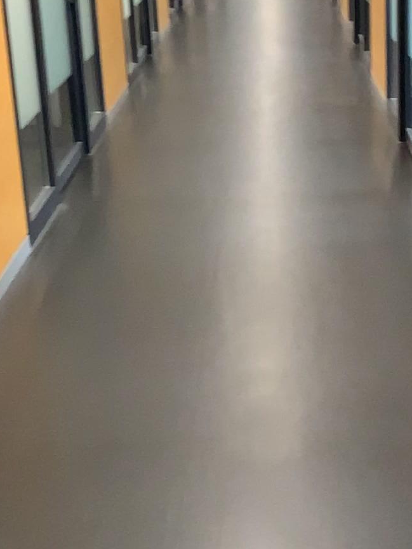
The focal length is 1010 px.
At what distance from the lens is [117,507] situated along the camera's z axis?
2.71 m

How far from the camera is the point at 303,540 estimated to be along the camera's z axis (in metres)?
2.55

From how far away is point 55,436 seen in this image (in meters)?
3.06

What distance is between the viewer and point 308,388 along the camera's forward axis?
323 centimetres

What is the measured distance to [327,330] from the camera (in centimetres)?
359

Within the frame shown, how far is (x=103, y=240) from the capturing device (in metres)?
4.58

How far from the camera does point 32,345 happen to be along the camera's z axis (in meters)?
3.63

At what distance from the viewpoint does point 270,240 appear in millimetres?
4440
